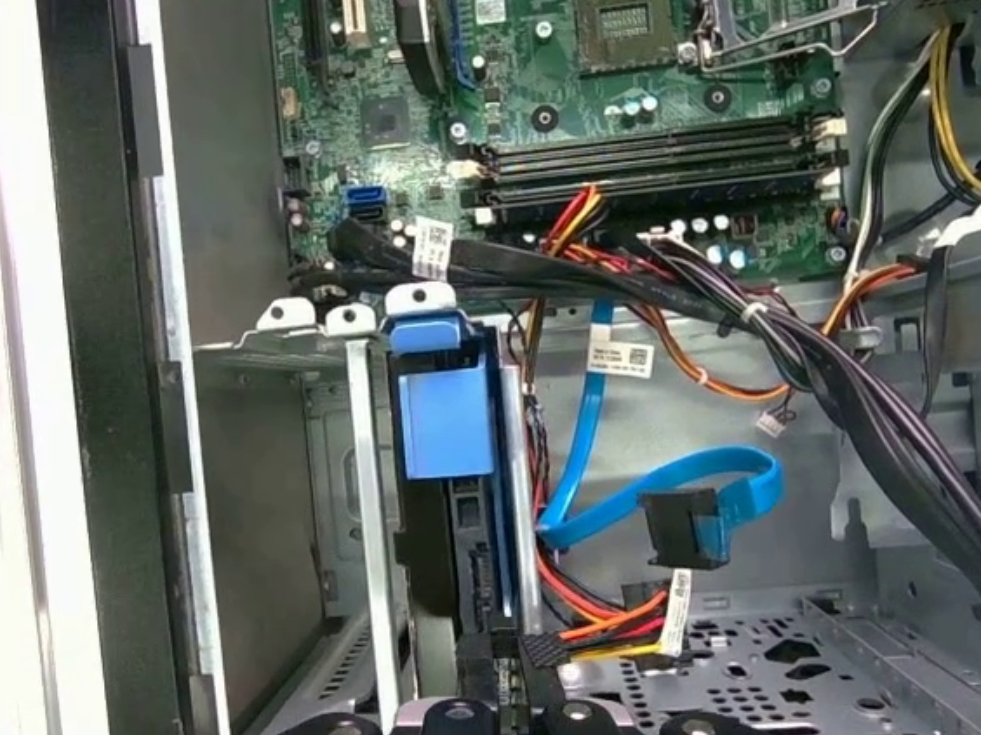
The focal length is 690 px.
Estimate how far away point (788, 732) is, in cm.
20.9
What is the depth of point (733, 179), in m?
0.27
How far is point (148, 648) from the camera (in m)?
0.16
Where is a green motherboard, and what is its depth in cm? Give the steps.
Location: (573, 86)
Endpoints: (280, 129), (818, 129)
Span in pixels = 818 - 280 = 538 px
Physical span ≈ 23.2 cm
Distance from the camera = focal length × physical span / span in pixels = 690 × 23.2 / 538 = 29.8 cm
